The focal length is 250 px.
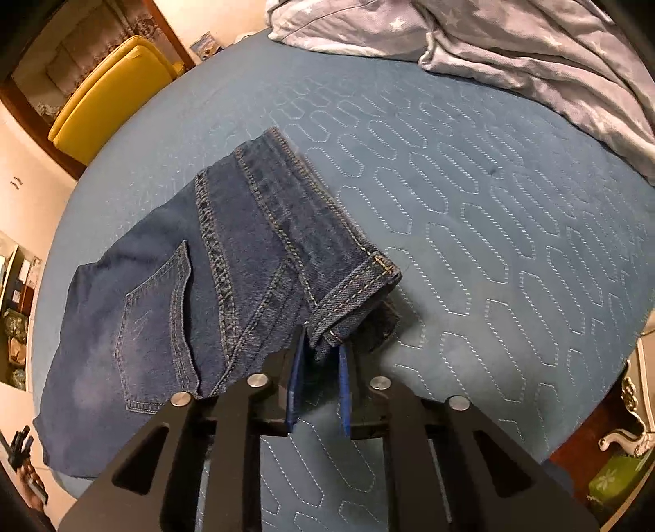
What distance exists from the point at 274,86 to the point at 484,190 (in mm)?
382

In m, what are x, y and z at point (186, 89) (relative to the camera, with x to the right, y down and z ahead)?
(-0.503, -0.647, 0.605)

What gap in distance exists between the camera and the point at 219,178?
6.94 inches

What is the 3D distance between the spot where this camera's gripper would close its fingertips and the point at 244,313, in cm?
5.2

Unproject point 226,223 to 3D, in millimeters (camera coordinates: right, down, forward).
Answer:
(-70, -35, 161)

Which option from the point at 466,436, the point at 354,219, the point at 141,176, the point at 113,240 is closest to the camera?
the point at 466,436

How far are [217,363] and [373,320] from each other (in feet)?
0.311

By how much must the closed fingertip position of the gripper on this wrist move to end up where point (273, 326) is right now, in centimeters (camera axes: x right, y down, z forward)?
(-3.1, -0.8, 0.0)

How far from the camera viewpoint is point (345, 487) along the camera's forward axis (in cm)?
11.1

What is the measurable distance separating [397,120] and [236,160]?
0.166 meters

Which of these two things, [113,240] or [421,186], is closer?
[421,186]

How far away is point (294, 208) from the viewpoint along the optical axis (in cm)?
14.5

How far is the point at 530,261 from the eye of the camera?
0.135m

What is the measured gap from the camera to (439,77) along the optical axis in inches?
9.63

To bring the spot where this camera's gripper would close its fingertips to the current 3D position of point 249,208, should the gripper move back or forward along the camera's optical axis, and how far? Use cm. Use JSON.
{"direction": "forward", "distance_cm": 2.9}

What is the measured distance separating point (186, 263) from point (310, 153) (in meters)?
0.154

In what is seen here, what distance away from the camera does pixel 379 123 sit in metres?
0.225

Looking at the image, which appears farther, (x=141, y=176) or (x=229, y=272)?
(x=141, y=176)

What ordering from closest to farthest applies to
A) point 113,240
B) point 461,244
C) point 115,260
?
point 461,244
point 115,260
point 113,240

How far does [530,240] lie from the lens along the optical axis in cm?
13.9

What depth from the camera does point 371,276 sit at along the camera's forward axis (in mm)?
110

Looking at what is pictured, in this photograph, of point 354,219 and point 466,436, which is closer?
point 466,436

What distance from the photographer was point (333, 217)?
13.2 centimetres

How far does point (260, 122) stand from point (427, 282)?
293mm

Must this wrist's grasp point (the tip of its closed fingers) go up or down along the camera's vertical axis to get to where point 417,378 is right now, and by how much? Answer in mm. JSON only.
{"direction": "down", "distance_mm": 25}

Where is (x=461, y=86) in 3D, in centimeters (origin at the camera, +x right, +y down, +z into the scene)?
(17.1, -24.3, 22.8)

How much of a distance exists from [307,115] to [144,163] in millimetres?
386
